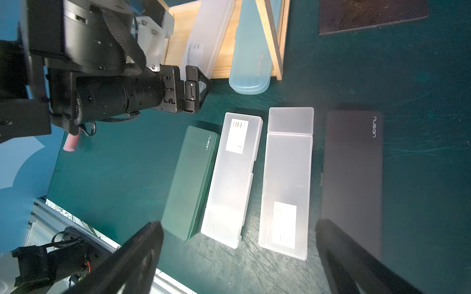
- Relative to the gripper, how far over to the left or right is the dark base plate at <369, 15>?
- Right 22.0 cm.
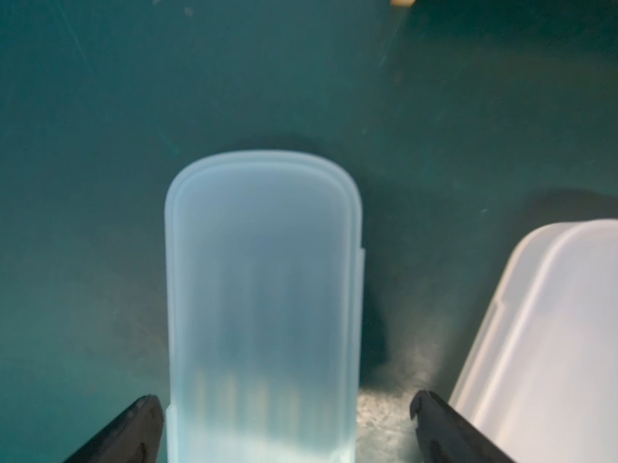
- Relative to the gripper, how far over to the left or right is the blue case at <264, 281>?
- Left 1.1 cm.
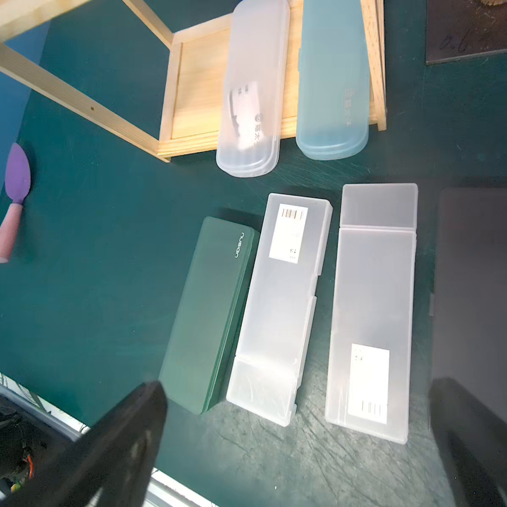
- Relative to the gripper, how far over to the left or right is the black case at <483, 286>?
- Right 16.0 cm.
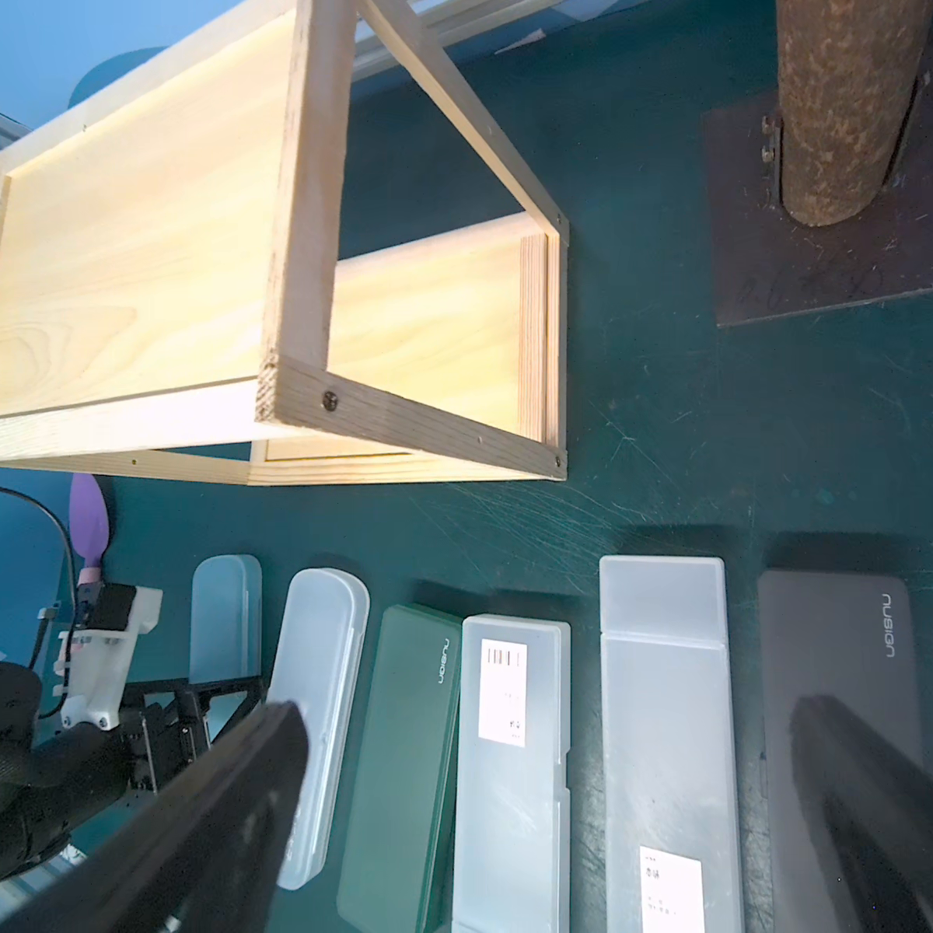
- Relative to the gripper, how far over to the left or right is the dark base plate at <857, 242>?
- Right 18.3 cm.
